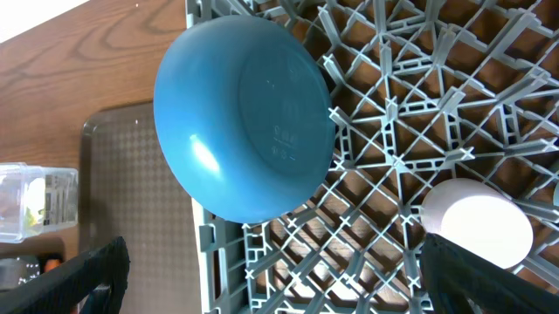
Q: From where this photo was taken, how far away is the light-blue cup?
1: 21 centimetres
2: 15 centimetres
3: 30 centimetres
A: 1: 21 centimetres
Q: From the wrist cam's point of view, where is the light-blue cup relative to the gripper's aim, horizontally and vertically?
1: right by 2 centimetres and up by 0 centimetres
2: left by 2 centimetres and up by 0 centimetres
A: 2: left by 2 centimetres and up by 0 centimetres
